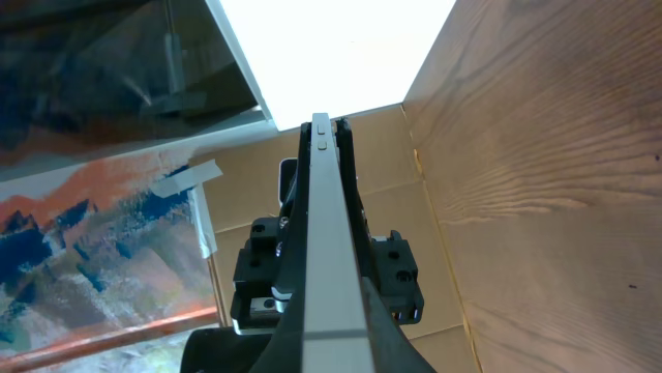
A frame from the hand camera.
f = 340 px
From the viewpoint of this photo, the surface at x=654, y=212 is 0.30 meters away.
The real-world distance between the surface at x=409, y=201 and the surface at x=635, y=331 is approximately 0.56 meters.
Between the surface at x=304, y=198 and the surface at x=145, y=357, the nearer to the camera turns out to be the surface at x=304, y=198.
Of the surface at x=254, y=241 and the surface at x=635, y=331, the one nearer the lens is the surface at x=254, y=241.
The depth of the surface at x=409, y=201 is 0.89 meters.
